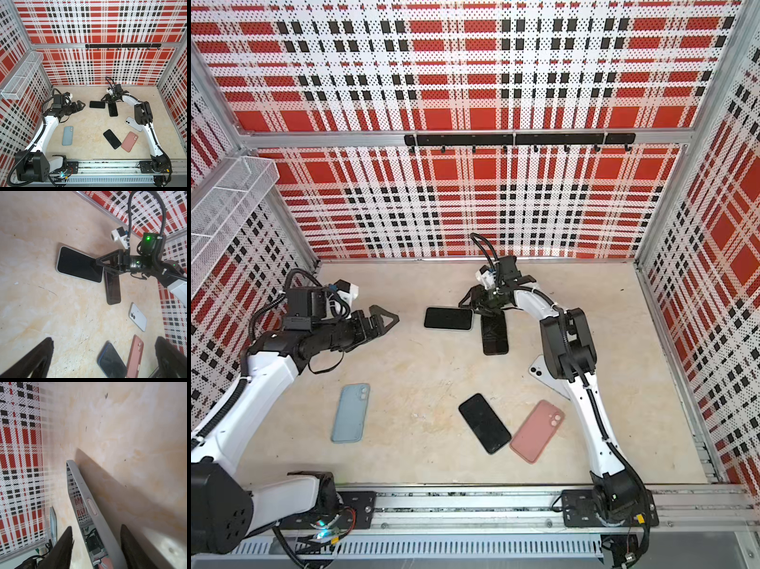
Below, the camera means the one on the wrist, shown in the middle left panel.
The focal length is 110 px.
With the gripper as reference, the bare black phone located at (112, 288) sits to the right.
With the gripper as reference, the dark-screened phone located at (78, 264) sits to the left.
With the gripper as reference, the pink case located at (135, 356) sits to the right.
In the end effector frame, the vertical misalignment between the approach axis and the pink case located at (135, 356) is 37.3cm down.
